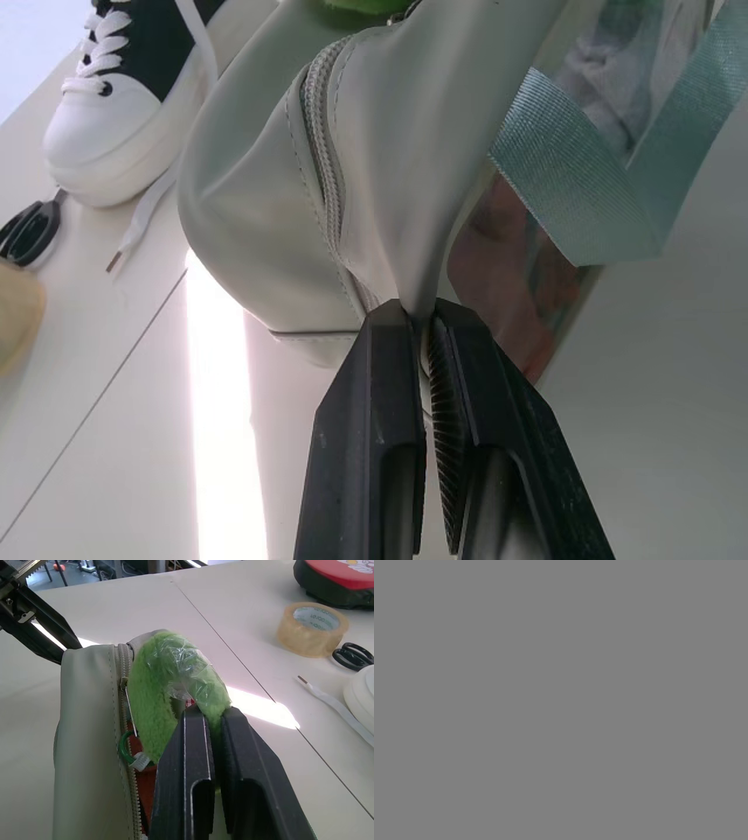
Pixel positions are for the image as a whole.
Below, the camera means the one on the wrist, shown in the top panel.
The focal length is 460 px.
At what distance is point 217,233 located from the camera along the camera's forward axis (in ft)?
0.415

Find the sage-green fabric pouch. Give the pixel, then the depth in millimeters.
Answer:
(386, 176), 88 millimeters

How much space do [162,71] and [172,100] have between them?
0.021m

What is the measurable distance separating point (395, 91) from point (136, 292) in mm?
278

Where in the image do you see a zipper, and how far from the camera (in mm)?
[324,153], 101 mm

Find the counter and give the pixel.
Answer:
[106, 386]

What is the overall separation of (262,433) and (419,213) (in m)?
0.179

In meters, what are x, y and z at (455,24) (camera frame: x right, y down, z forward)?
(0.014, -0.046, 0.080)

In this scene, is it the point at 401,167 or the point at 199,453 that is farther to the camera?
the point at 199,453

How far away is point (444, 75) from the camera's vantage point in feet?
0.260

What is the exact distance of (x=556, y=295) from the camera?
202mm

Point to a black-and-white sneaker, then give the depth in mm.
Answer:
(130, 82), 321 mm

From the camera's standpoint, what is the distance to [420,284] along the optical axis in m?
0.087

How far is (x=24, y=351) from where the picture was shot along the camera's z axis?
12.51 inches

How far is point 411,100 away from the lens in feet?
0.274

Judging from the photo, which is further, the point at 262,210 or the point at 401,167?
the point at 262,210

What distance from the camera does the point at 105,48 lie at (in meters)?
0.319

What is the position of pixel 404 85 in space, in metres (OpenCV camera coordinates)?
(0.006, -0.037, 0.085)

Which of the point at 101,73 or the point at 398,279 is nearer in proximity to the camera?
the point at 398,279

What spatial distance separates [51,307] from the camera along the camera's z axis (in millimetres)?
332

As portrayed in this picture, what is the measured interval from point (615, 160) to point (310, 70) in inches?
2.82
